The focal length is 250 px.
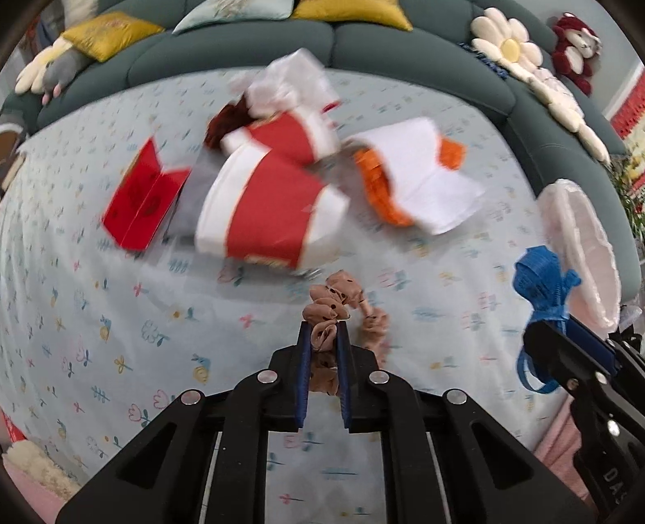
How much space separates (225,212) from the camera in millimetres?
146

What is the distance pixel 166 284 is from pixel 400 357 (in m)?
0.184

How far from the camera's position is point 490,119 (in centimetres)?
67.6

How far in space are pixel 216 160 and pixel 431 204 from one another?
0.679 ft

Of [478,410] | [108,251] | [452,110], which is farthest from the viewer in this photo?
[452,110]

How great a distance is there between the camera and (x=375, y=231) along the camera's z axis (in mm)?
205

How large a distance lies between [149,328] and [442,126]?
0.405m

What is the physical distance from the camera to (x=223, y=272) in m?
0.178

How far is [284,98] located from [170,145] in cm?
14.3

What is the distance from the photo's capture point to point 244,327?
16.4 cm

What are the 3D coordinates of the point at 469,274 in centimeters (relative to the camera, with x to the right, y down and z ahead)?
(13.1, 1.1, 19.8)

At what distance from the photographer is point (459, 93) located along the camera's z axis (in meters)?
0.609

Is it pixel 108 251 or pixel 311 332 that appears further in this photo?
pixel 108 251

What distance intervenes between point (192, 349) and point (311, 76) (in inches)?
10.19

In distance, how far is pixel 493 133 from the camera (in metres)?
0.310

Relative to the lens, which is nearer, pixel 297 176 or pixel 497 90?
pixel 297 176

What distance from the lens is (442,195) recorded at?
0.212 m

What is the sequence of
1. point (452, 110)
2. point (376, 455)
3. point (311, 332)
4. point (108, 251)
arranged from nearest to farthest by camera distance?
point (311, 332) < point (376, 455) < point (108, 251) < point (452, 110)

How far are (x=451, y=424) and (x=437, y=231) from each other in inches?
6.49

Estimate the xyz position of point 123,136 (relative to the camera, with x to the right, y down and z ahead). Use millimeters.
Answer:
(-271, -171, 230)

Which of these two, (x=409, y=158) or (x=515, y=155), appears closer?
(x=409, y=158)

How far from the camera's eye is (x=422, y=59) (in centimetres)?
54.8

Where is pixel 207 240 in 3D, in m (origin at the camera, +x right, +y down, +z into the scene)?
(-0.072, -0.014, 0.147)
